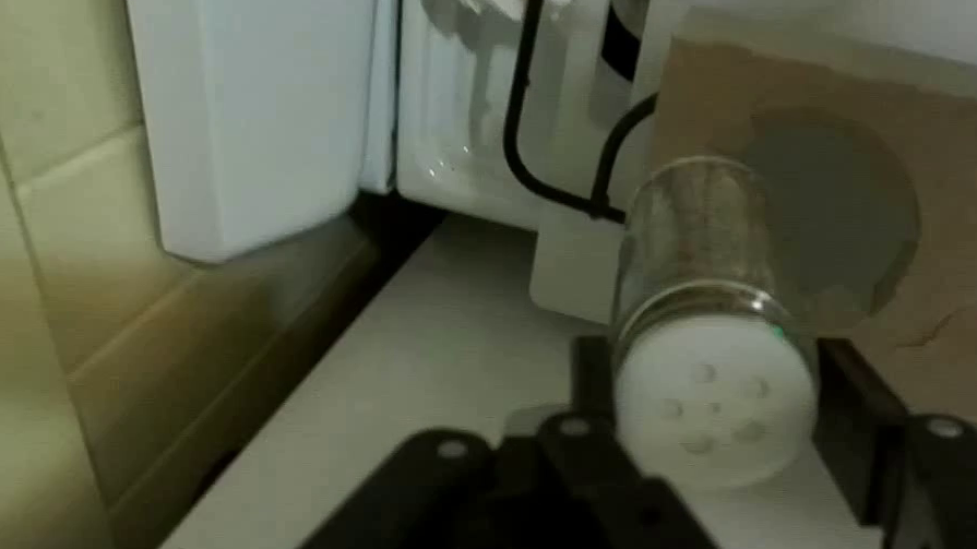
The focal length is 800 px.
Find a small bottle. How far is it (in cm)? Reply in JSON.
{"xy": [713, 347], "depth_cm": 14.3}
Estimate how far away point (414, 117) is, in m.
0.421
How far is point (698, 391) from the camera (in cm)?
14.7
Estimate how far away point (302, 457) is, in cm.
36.1
